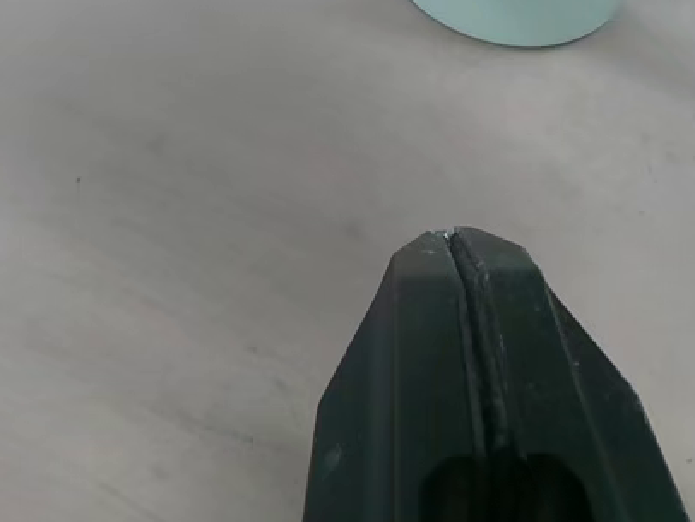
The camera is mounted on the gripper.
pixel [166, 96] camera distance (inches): 6.9
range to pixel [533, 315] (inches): 2.7
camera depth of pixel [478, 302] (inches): 2.8
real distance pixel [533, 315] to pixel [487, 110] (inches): 4.9
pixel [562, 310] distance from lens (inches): 2.8
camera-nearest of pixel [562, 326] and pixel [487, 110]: pixel [562, 326]
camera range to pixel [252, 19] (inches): 7.6
